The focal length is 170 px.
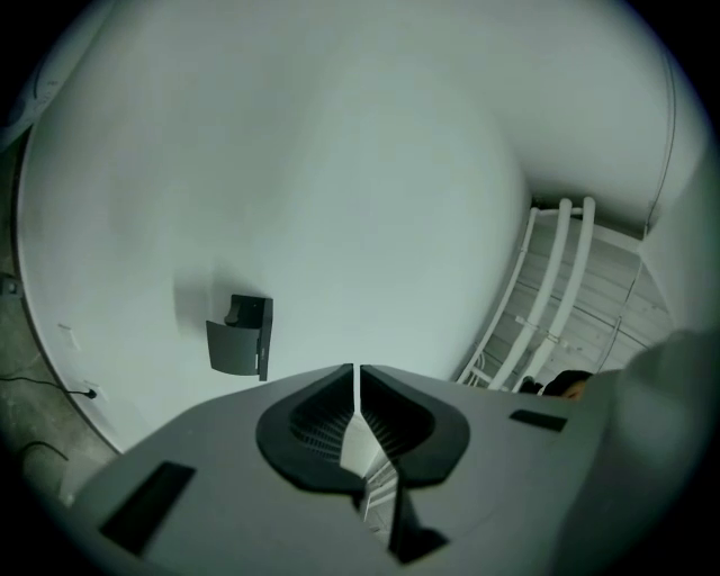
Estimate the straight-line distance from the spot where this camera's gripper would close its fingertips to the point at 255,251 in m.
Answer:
0.344

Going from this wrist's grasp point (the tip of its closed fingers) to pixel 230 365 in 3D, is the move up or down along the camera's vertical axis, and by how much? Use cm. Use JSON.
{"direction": "down", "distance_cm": 11.7}

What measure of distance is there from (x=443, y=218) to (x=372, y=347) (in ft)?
1.745

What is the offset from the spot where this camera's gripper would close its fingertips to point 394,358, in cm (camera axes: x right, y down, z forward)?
(14.3, 27.0, 60.5)

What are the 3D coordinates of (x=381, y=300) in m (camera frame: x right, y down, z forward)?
(0.070, 0.049, 0.545)

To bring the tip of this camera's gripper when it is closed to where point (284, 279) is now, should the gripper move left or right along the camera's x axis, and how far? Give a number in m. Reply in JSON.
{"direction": "left", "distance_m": 0.188}

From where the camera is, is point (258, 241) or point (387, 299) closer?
point (258, 241)

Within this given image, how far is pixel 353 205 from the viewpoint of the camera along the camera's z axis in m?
0.386

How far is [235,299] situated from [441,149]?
723mm

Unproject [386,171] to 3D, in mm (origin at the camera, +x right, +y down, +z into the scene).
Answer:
(67, -294, 385)

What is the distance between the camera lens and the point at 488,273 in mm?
868

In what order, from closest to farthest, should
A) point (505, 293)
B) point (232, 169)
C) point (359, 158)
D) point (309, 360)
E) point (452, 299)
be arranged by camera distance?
point (232, 169) → point (359, 158) → point (309, 360) → point (452, 299) → point (505, 293)

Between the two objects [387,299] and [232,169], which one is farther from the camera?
[387,299]

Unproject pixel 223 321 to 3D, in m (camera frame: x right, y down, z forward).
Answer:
(-0.333, 0.086, 0.343)

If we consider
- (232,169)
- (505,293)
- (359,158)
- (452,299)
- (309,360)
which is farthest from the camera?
(505,293)

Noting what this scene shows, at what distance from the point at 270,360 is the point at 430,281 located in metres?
0.611

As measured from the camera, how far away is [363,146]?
1.103 ft

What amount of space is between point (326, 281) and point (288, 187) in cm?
23.9

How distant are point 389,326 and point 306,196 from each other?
498mm

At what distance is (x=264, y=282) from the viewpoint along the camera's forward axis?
0.362m

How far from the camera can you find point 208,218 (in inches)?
10.22

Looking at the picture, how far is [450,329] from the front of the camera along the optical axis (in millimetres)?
866

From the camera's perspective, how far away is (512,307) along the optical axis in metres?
1.129

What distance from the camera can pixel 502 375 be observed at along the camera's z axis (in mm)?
901

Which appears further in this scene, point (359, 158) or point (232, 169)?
point (359, 158)

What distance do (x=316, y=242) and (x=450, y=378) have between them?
4.980ft

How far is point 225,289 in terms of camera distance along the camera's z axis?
324 mm
